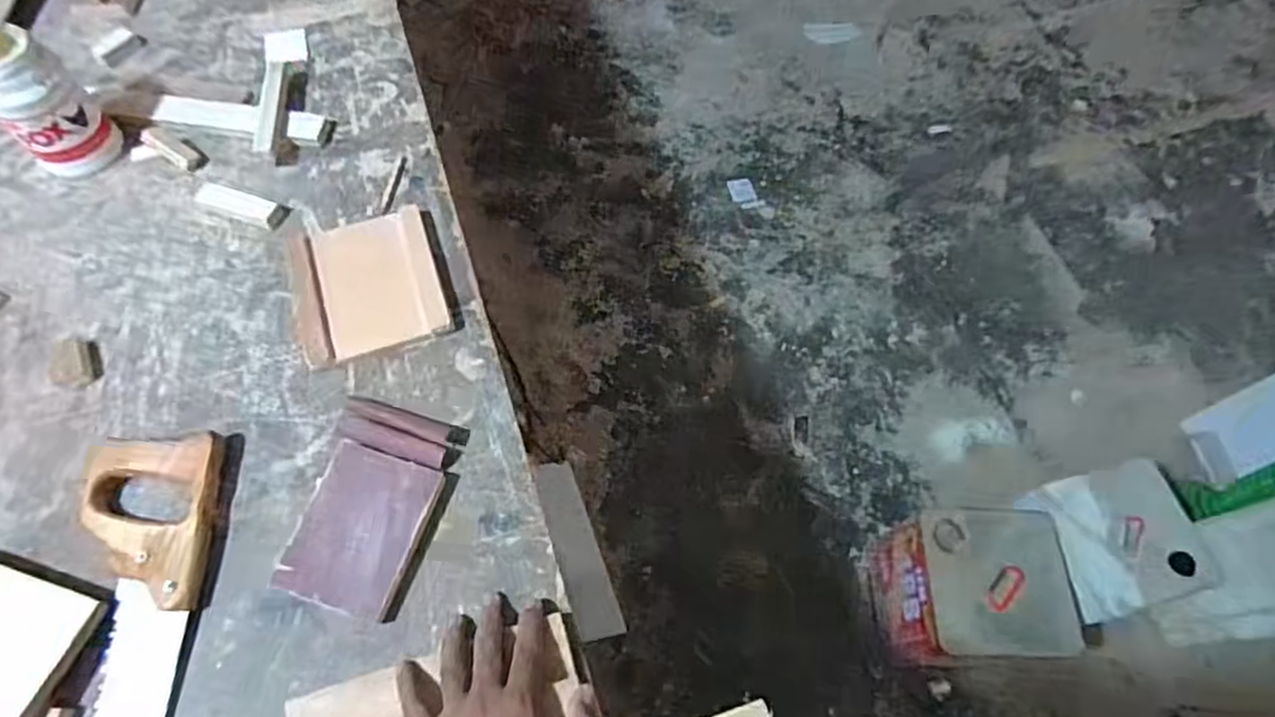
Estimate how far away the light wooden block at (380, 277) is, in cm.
67.8
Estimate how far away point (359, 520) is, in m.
0.571
